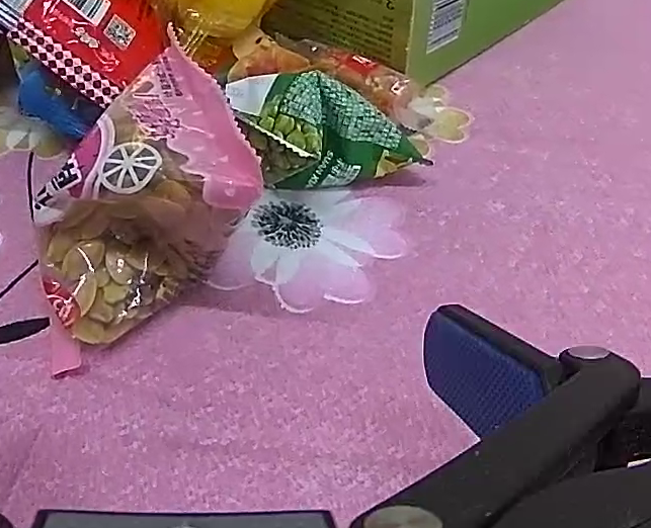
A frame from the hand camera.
Where along the depth axis is the pink snack bag at column 147, row 208, counting from the camera? Measure in cm. If it isn't there, say "unknown".
=> 18.1 centimetres.
